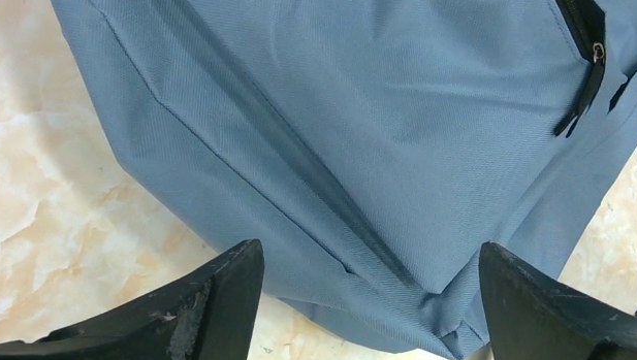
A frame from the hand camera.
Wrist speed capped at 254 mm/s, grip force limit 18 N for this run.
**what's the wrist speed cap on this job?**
254 mm/s

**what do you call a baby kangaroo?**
A joey

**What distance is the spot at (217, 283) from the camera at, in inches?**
4.3

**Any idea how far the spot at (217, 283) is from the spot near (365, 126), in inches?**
4.6

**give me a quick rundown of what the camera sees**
A large, creased fabric item with stitched seams lies on a glossy, marble-patterned surface. A zip with a dark pull is visible near the upper right. Two black gripper fingers reach in from the bottom corners.

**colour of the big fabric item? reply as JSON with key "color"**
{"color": "blue"}

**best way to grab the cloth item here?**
Pinch a loose fold, lift slowly

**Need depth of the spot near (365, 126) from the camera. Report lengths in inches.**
8.0

